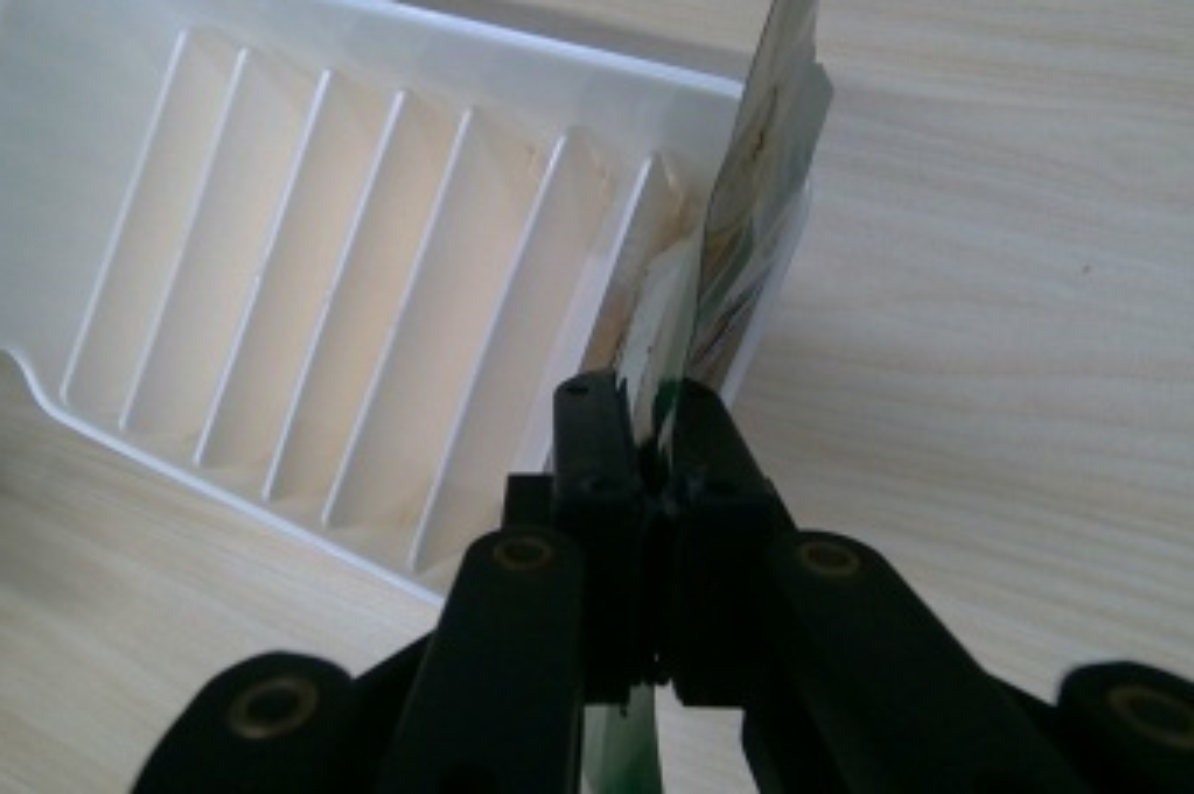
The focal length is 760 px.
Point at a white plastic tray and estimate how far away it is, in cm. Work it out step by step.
Pixel: (309, 201)
Endpoints: (222, 497), (379, 0)
Apparent size = sqrt((379 - 222)^2 + (497 - 0)^2) = 521 px
Real size ≈ 14.8 cm
Distance = focal length * real size / apparent size = 760 * 14.8 / 521 = 21.6 cm
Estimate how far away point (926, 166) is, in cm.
23.0
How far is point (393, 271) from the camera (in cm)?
22.3
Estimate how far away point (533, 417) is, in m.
0.249
